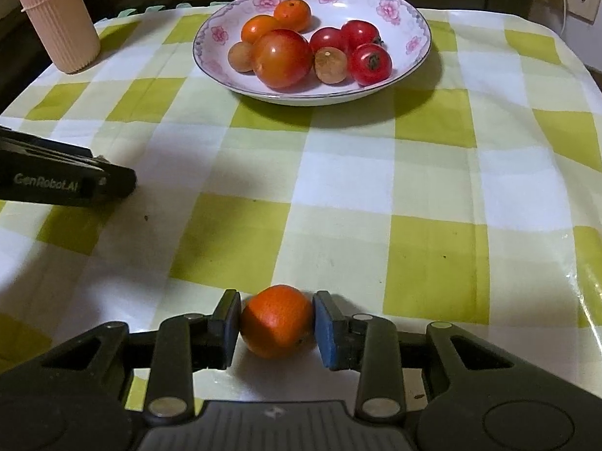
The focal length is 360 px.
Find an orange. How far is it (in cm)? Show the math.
Location: (277, 321)
Endpoints: (277, 285), (277, 358)
Size in the image = 358 - 285 = 73 px
Real size: about 2.8 cm
Depth = focal length * real size / size in the image = 360 * 2.8 / 73 = 13.8 cm
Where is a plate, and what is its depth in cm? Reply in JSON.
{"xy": [410, 24], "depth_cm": 25.2}
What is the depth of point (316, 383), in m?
0.15
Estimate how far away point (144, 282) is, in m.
0.20
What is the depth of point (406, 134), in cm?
22.4
